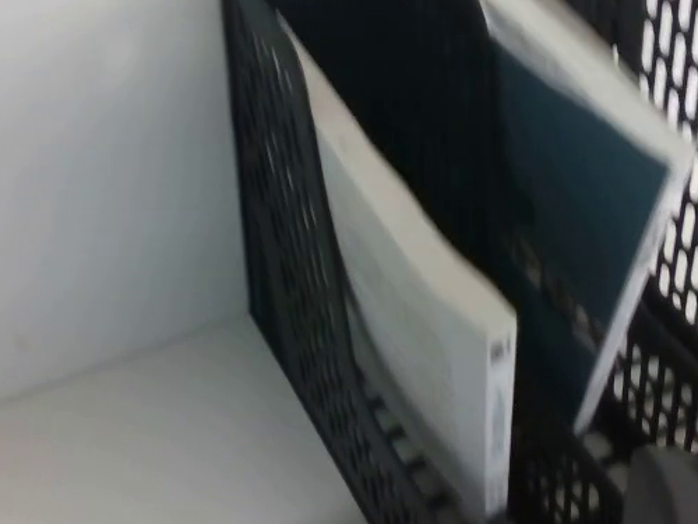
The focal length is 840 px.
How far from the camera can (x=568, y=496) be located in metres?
0.421

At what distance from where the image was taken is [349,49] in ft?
1.501

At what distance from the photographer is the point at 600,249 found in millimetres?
371

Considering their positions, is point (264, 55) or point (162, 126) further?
point (162, 126)

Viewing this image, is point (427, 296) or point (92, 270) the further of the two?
point (92, 270)

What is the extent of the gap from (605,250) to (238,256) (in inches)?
9.90

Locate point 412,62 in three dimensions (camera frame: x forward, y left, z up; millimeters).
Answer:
(443, -33, 104)

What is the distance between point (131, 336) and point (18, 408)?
3.13 inches

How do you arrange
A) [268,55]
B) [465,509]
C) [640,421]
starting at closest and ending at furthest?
[268,55] → [465,509] → [640,421]

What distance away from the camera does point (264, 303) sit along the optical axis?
52.5cm

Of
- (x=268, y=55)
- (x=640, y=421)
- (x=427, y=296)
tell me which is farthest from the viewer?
(x=640, y=421)

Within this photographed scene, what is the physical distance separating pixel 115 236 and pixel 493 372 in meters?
0.273

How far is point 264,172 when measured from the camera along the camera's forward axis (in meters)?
0.425

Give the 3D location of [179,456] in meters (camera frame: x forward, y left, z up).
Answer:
(0.502, 0.101, -0.116)

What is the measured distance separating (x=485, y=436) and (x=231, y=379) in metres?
0.245

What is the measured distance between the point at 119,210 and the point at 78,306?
73mm

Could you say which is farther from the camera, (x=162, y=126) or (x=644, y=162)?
(x=162, y=126)

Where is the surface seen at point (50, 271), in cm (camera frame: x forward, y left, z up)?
(48.0, 16.8, -0.6)

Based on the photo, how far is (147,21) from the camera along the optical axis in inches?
16.01

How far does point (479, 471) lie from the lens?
0.369 m

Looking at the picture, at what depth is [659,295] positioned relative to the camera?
0.499m

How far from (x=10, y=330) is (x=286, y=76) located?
0.254 metres

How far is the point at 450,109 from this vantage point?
0.433 m
